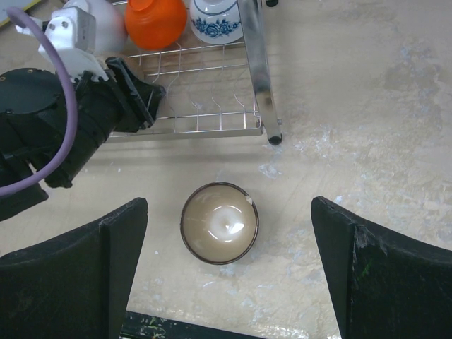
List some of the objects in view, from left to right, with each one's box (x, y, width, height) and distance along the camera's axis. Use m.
metal dish rack: [109, 0, 173, 145]; 0.493 m
orange bowl: [125, 0, 62, 50]; 0.446 m
beige bowl: [181, 182, 77, 83]; 0.441 m
white blue floral bowl: [190, 0, 53, 44]; 0.419 m

